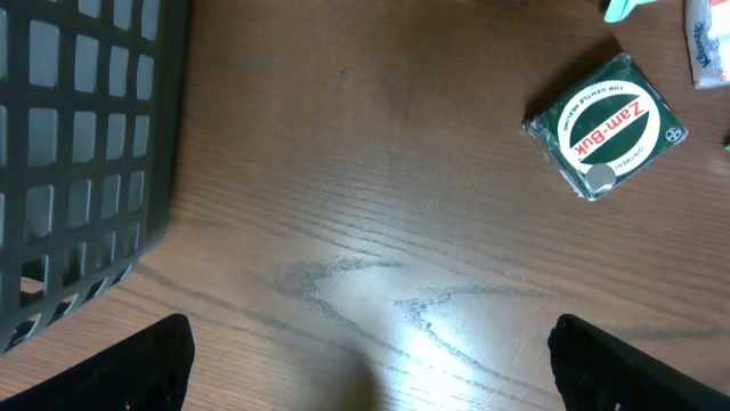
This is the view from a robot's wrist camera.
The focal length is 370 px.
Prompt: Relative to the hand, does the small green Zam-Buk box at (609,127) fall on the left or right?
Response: Right.

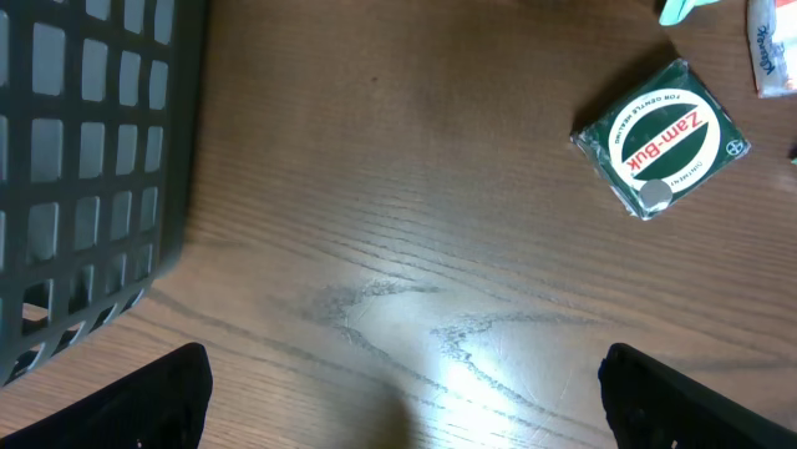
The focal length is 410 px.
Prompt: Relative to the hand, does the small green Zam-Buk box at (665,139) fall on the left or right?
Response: Right.

